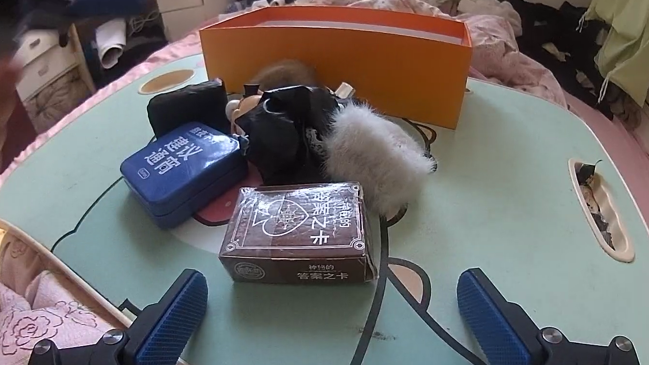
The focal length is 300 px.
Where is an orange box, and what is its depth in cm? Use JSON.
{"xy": [406, 64], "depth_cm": 18.8}
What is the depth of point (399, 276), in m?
0.12
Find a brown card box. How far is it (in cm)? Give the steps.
Position in the image: (285, 234)
Endpoints: (224, 239), (368, 232)
Apparent span = √((368 - 224)² + (239 - 232)²) = 144 px
Real span ≈ 5.7 cm
Depth = focal length × real span / apparent span = 300 × 5.7 / 144 = 11.9 cm
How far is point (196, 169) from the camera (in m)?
0.14
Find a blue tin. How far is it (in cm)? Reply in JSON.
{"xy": [188, 167], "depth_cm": 14.3}
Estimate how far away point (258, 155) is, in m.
0.14
